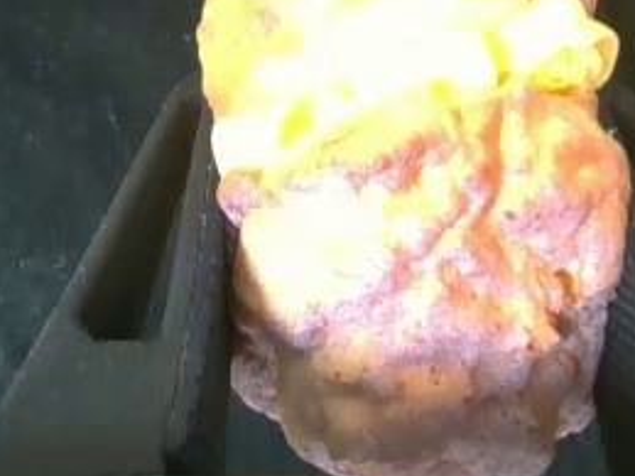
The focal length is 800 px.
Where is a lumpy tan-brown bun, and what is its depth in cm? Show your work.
Position in the image: (405, 45)
Opposite edges: (224, 207), (627, 169)
Apparent size = sqrt((627 - 224)**2 + (207 - 169)**2) = 405 px
Physical size ~ 4.7 cm
Distance = focal length * physical size / apparent size = 800 * 4.7 / 405 = 9.3 cm
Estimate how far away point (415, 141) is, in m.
0.09
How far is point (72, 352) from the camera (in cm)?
7.6
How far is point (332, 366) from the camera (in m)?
0.09
